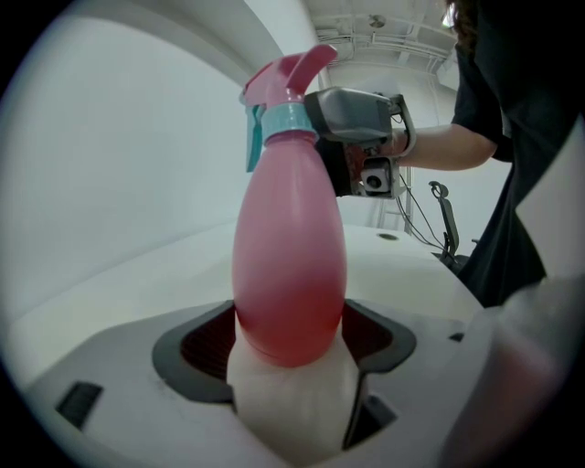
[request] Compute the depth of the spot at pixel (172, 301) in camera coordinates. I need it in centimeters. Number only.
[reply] 12.7
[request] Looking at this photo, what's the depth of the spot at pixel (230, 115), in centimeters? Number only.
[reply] 37.6
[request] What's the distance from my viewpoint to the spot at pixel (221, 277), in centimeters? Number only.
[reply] 18.3
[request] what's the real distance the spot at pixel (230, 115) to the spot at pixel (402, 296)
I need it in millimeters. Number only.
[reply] 658
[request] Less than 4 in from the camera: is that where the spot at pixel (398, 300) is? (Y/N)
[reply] N.
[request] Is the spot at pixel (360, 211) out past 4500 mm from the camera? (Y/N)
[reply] N.
